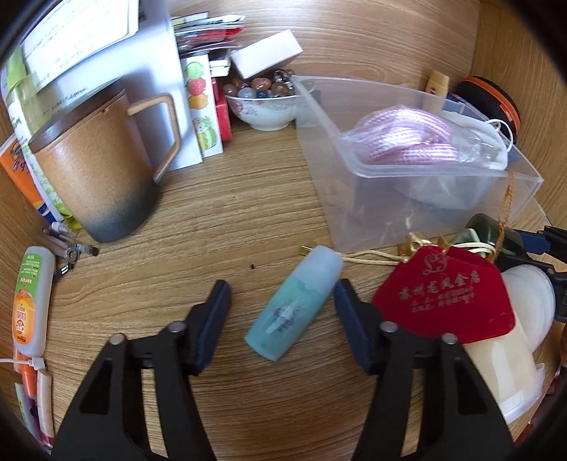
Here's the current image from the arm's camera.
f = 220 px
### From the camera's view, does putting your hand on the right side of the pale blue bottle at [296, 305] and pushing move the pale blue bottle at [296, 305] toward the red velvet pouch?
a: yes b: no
b

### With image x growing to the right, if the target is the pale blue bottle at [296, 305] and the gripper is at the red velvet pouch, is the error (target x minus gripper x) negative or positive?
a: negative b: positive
a

